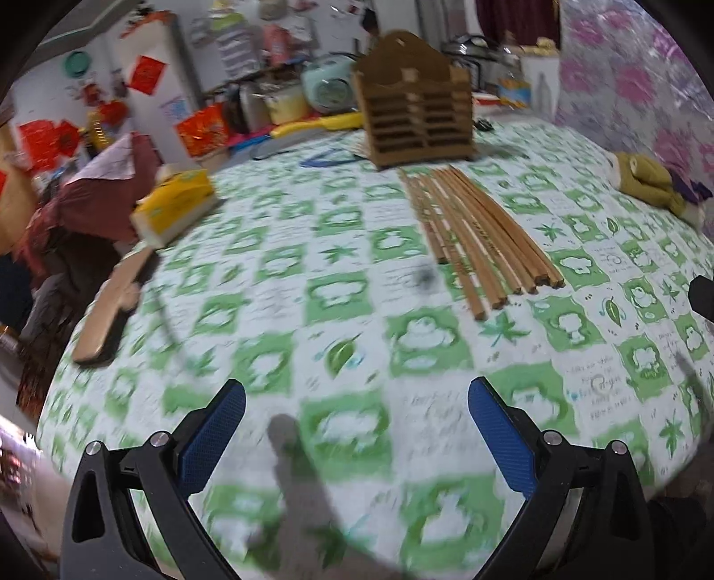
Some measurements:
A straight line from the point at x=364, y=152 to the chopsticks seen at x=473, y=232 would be 245 millimeters long.
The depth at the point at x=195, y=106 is 1538 millimeters.
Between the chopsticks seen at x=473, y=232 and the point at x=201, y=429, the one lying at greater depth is the chopsticks seen at x=473, y=232.
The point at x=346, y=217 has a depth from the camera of 250 millimeters.
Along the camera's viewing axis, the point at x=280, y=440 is 116 millimeters out.
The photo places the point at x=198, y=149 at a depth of 1519 millimeters.
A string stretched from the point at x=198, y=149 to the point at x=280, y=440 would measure 2158 millimeters.
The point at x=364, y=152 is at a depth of 365 millimeters.
